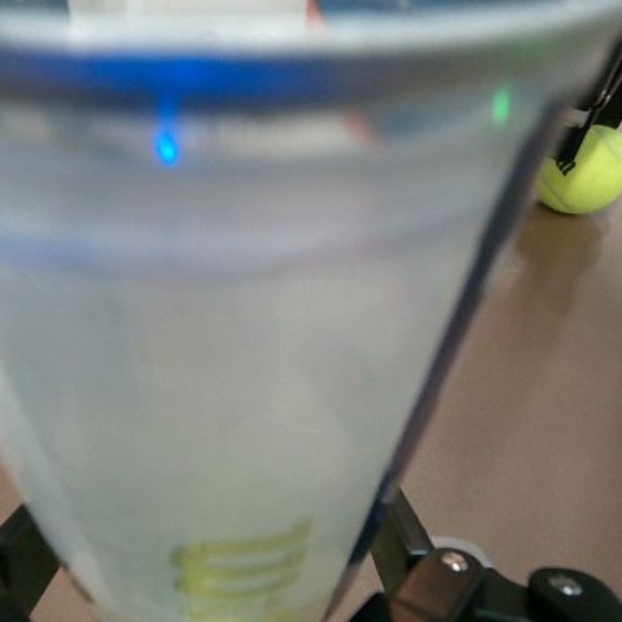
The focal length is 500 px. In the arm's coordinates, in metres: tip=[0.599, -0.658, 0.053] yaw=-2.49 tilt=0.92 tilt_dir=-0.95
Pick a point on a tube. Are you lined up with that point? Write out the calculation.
Tube: at (210, 325)
Where the gripper would land, going straight down: (221, 506)
Offset right in the image ≈ -0.007 m
Offset up in the image ≈ 0.075 m
Image right, in the arm's axes = (cos(yaw), sin(yaw)) = (cos(-2.49), sin(-2.49)) = (-0.795, -0.606)
Image up, in the arm's axes = (-sin(yaw), cos(yaw)) = (0.606, -0.795)
Move = offset right × image right + offset up × image up = -0.007 × (-0.795, -0.606) + 0.075 × (0.606, -0.795) = (0.051, -0.055) m
New position = tip + move = (0.599, -0.658) + (0.051, -0.055) = (0.650, -0.713) m
Distance to move = √(0.051² + (-0.055)²) = 0.075 m
Lined up (within 0.02 m)? 0.075 ≥ 0.02, so no
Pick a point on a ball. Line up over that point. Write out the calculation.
Ball: at (586, 170)
Where the gripper would land, going straight down: (221, 506)
Offset right in the image ≈ 0.262 m
Offset up in the image ≈ 0.267 m
Image right, in the arm's axes = (cos(yaw), sin(yaw)) = (cos(-2.49), sin(-2.49)) = (-0.795, -0.606)
Image up, in the arm's axes = (-sin(yaw), cos(yaw)) = (0.606, -0.795)
Move = offset right × image right + offset up × image up = 0.262 × (-0.795, -0.606) + 0.267 × (0.606, -0.795) = (-0.046, -0.371) m
New position = tip + move = (0.599, -0.658) + (-0.046, -0.371) = (0.553, -1.029) m
Distance to move = √((-0.046)² + (-0.371)²) = 0.374 m
Lined up before moving (within 0.02 m)? 0.374 ≥ 0.02, so no
